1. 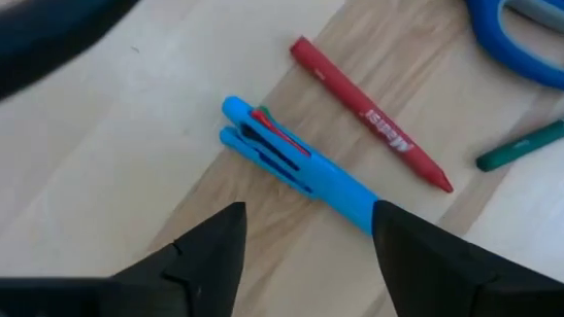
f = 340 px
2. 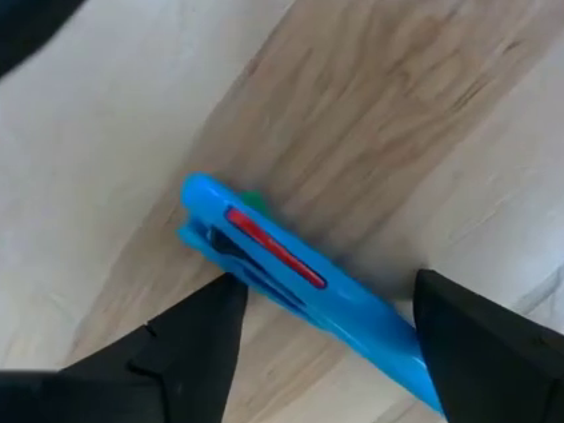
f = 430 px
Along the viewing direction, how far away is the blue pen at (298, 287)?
~9.6 cm

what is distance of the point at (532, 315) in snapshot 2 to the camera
~10.5 cm

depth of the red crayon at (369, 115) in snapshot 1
~13.2 cm

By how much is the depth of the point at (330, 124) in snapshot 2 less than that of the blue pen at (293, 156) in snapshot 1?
3.6 cm

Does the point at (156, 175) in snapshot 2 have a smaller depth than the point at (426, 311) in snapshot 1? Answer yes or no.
No

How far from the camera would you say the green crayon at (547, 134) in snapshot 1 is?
~14.0 cm

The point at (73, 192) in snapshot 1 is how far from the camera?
~12.4 cm

